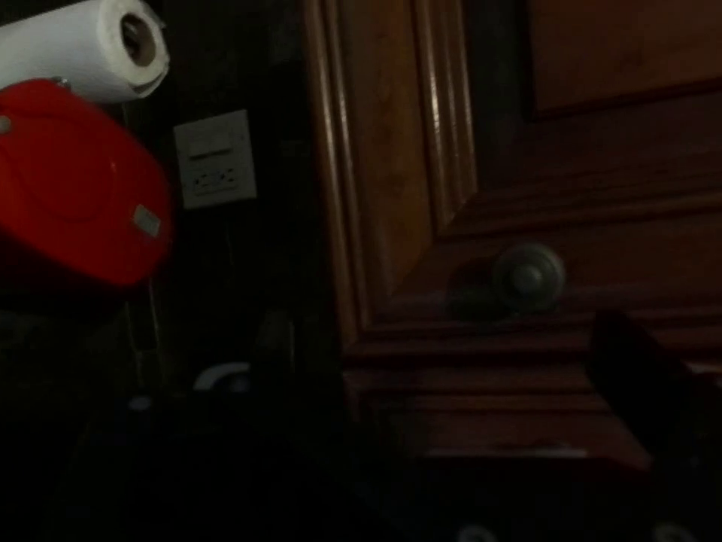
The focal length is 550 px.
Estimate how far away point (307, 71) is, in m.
0.268
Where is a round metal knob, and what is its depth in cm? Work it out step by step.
Position in the image: (529, 268)
Opposite edges: (493, 282), (564, 274)
Size in pixels = sqrt((564 - 493)**2 + (282 - 274)**2) = 71 px
True size ~ 2.6 cm
Depth = focal length * true size / size in pixels = 550 * 2.6 / 71 = 20.1 cm
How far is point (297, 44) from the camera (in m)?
0.677
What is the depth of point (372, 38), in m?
0.252
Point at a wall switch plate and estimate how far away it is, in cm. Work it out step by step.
Position in the image: (215, 156)
Opposite edges: (209, 118), (221, 203)
Size in pixels = sqrt((221 - 209)**2 + (203 - 118)**2) = 86 px
True size ~ 11.2 cm
Depth = focal length * true size / size in pixels = 550 * 11.2 / 86 = 71.6 cm
